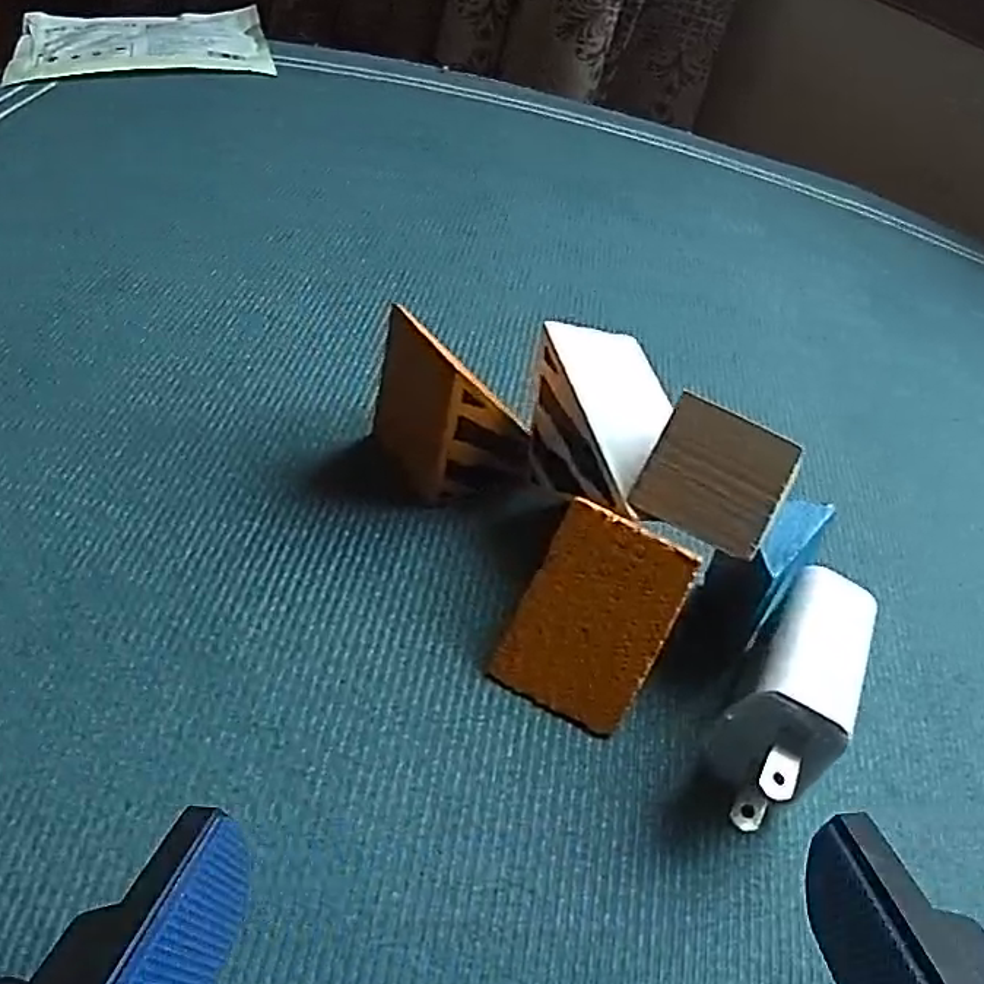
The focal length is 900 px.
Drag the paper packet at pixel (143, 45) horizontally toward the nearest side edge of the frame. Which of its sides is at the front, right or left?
Left
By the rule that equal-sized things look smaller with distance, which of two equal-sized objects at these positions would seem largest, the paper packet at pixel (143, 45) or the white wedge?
The white wedge
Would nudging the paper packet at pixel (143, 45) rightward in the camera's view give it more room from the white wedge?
No
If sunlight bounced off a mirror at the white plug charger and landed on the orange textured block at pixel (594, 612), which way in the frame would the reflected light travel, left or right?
Left
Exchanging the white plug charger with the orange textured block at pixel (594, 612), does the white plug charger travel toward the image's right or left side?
Left
